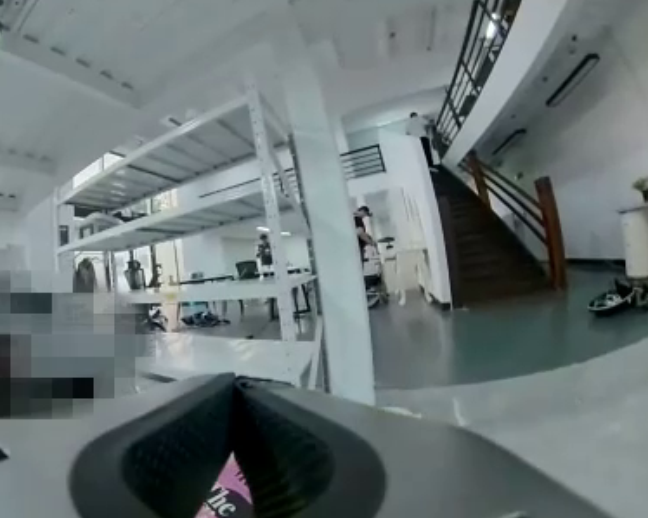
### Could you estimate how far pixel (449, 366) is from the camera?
roughly 70.8 in

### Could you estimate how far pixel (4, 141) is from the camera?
roughly 51.0 in

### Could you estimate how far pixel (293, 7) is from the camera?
roughly 56.4 in

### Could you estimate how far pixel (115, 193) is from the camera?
roughly 63.2 in

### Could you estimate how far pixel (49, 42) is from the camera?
roughly 31.0 in

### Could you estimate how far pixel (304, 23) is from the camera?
roughly 57.9 in

